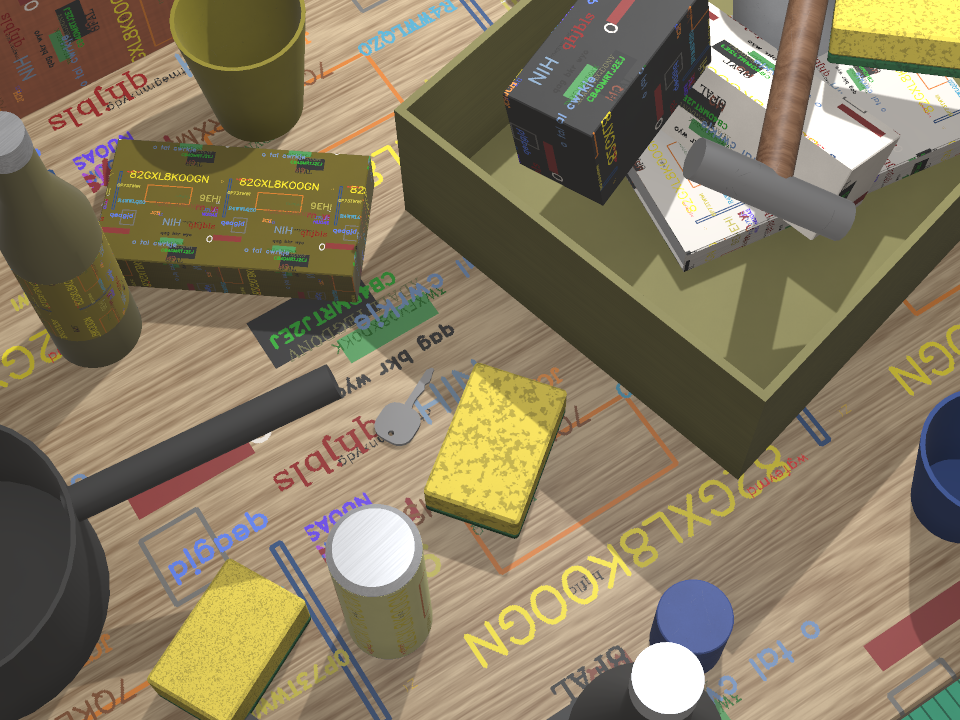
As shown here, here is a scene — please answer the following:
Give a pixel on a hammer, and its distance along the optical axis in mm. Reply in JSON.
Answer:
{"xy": [779, 140], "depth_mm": 960}

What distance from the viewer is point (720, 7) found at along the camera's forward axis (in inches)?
45.74

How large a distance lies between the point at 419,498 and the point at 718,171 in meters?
0.279

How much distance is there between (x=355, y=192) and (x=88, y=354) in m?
0.208

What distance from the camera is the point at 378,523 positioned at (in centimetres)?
84.6

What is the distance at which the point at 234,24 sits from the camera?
110.1 centimetres

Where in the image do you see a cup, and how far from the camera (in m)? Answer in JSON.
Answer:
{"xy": [246, 41], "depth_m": 1.117}

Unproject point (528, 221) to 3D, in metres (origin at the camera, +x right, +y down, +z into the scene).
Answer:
(0.030, -0.085, 0.953)

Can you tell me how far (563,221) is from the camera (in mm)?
1082

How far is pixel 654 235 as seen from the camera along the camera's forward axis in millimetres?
1075

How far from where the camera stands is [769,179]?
949 millimetres

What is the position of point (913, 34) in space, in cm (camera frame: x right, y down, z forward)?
(27.8, -20.9, 99.4)

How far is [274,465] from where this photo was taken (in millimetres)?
1007

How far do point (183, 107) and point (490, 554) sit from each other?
0.410 m

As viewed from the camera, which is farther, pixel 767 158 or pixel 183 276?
pixel 183 276

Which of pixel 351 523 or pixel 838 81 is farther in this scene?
pixel 838 81

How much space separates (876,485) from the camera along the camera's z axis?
3.261ft

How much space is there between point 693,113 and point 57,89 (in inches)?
22.09

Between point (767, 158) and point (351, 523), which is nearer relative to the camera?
point (351, 523)
